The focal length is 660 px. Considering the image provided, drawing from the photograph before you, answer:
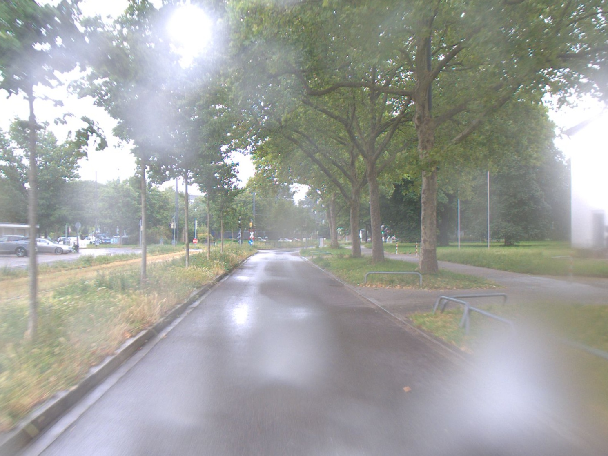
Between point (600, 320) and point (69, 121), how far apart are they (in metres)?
8.75

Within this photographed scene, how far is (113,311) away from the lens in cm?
1034

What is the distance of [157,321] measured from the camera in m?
10.7

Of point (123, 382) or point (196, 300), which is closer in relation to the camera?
point (123, 382)

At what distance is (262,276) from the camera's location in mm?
25171

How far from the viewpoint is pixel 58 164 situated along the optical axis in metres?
67.3

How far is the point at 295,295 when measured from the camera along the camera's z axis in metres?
17.2

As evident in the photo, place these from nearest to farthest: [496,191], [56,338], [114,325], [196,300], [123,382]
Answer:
[123,382], [56,338], [114,325], [196,300], [496,191]

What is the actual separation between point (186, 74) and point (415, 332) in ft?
25.5

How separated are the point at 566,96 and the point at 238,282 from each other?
13.5m

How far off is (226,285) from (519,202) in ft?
152

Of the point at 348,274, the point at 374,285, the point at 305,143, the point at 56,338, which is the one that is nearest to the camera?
the point at 56,338

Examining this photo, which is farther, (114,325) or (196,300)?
(196,300)

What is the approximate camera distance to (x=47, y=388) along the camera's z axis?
591 centimetres

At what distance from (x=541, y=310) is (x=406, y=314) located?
256 centimetres

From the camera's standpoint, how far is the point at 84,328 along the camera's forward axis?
9058 mm

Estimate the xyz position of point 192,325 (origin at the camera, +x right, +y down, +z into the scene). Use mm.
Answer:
(-1878, 1567, 10997)

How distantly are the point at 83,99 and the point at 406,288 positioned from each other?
10.6 m

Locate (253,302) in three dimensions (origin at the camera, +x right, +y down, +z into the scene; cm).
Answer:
(-117, 164, 1525)

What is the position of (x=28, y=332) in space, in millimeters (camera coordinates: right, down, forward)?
(-3117, 1127, 7362)

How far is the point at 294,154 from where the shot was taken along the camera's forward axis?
137 feet

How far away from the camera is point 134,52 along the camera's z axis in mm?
8489

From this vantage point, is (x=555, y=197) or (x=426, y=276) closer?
(x=426, y=276)
